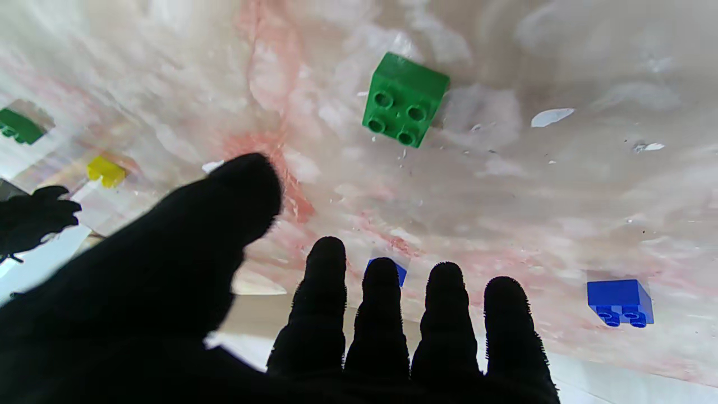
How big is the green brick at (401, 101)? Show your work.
True span ≈ 3.6 cm
Endpoints: (387, 136), (417, 64)
Span in the image = √((417 - 387)² + (136 - 64)²) = 78 px
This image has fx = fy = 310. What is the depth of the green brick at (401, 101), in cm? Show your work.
Distance = focal length × true span / span in the image = 310 × 3.6 / 78 = 14.3 cm
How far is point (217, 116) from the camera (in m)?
0.221
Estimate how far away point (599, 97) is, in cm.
12.7
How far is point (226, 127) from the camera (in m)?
0.227
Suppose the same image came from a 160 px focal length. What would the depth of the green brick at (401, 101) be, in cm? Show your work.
Distance = focal length × true span / span in the image = 160 × 3.6 / 78 = 7.4 cm
